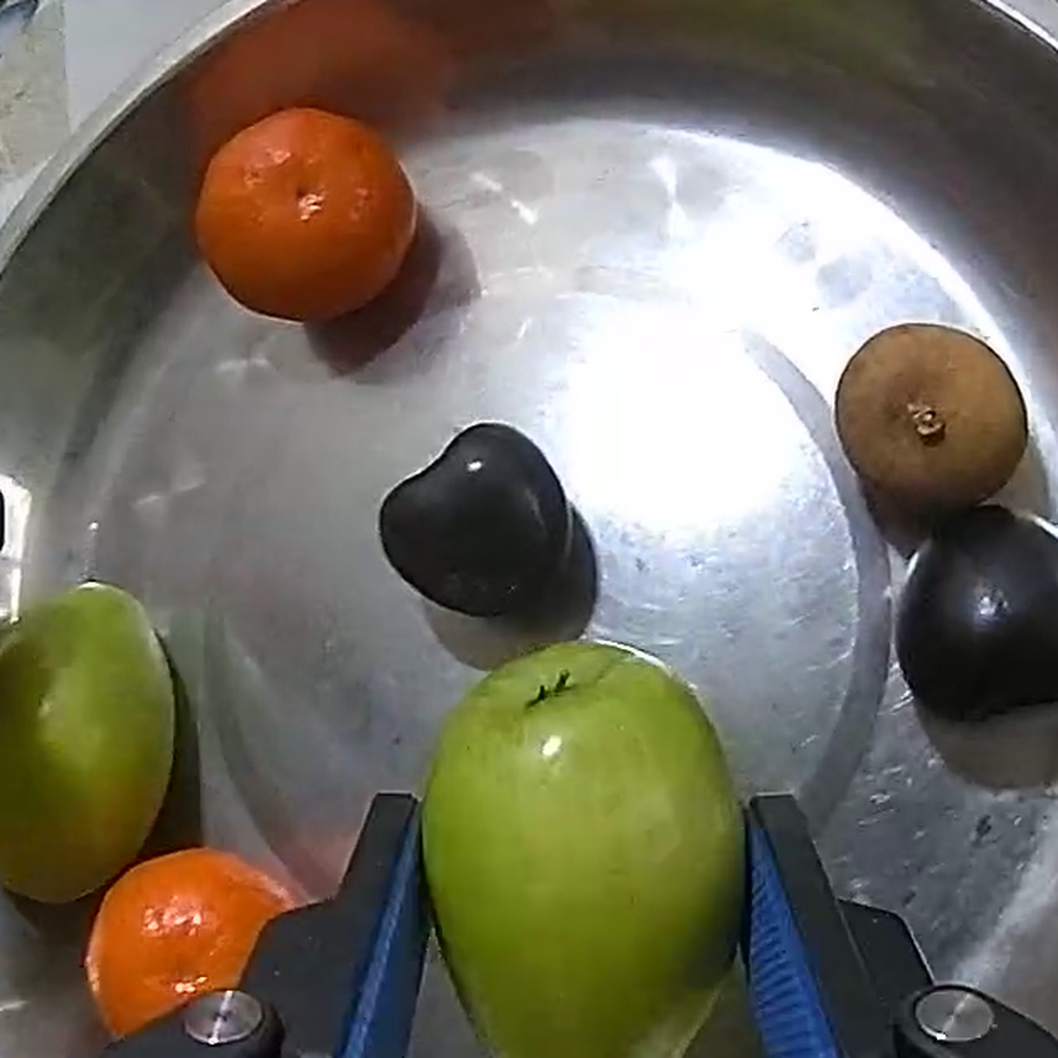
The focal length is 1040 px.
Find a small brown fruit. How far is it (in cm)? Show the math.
Location: (927, 401)
Edge pixels: (875, 335), (985, 500)
Apparent span = sqrt((985 - 875)^2 + (500 - 335)^2) = 198 px
Actual span ≈ 2.5 cm
Distance = focal length * actual span / apparent span = 1040 * 2.5 / 198 = 13.1 cm
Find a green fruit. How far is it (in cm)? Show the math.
Location: (581, 826)
Edge pixels: (434, 909), (742, 844)
Apparent span = sqrt((742 - 434)^2 + (909 - 844)^2) = 315 px
Actual span ≈ 3.3 cm
Distance = focal length * actual span / apparent span = 1040 * 3.3 / 315 = 10.9 cm
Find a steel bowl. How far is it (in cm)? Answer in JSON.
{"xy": [703, 135], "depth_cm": 15.9}
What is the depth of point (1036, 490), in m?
0.135
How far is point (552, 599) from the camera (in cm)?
15.5
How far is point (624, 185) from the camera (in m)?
0.164
